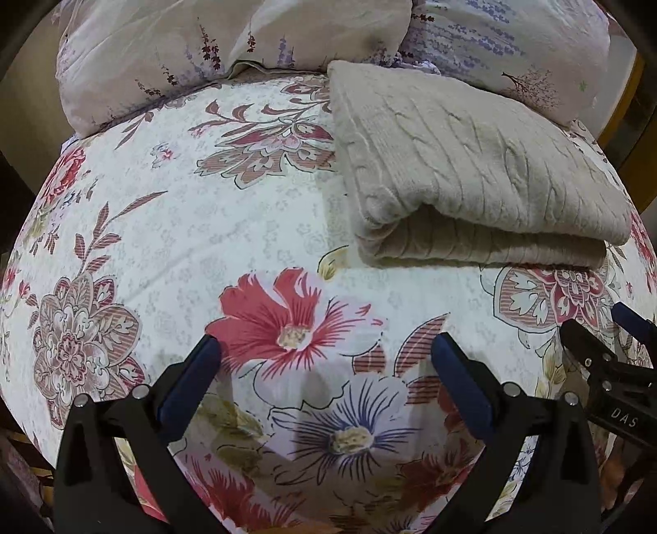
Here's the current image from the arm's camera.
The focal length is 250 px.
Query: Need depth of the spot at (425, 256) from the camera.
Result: Somewhere near 12.1 cm.
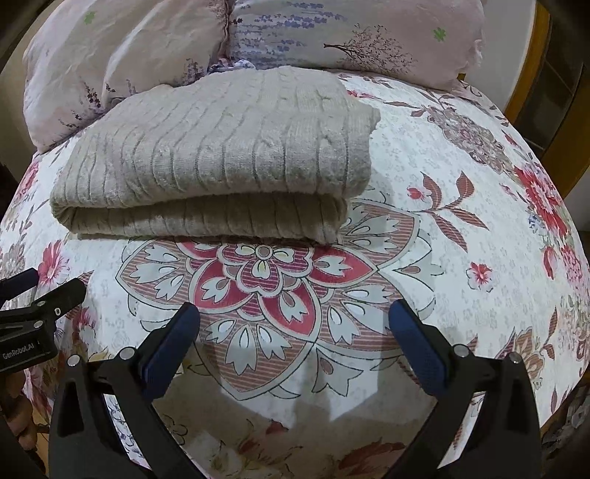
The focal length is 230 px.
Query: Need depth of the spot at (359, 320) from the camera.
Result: Somewhere near 10.6 cm.
